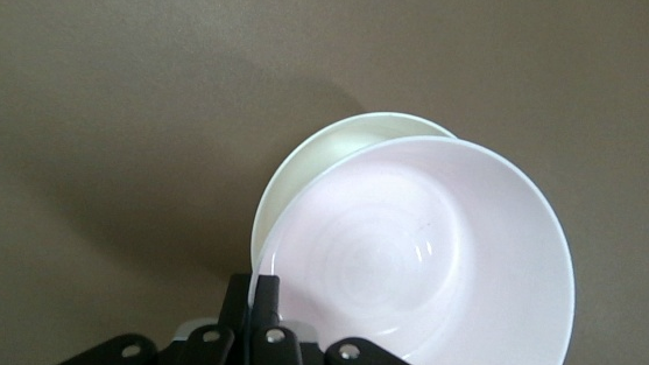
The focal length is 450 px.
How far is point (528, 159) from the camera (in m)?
0.26
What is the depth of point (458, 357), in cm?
18.8
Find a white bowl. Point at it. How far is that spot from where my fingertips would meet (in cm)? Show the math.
Where the fingertips would meet: at (253, 301), depth ~ 16.4 cm
White bowl: at (422, 247), depth ~ 20.3 cm
Forward = object depth - fingertip depth = 20.3 - 16.4 = 3.9 cm
Right of the fingertips ~ 7.4 cm
Down from the fingertips ~ -1.0 cm
Distance = sqrt(forward**2 + right**2 + down**2) = sqrt(3.9**2 + 7.4**2 + (-1.0)**2) = 8.4 cm
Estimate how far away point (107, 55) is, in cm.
21.3
